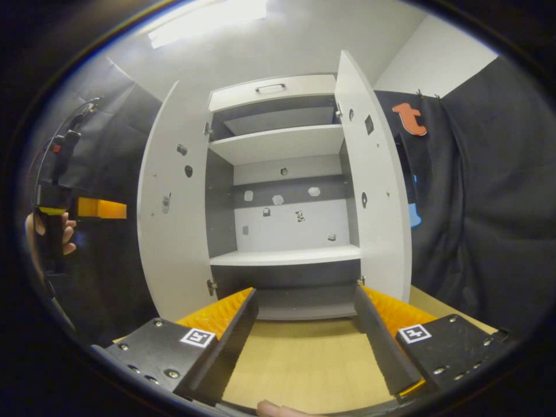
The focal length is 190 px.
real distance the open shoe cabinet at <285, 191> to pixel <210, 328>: 801 millimetres.
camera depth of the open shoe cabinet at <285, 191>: 861 millimetres.
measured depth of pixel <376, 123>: 275 millimetres.
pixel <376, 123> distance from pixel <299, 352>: 692 millimetres.
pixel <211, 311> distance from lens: 102 millimetres.
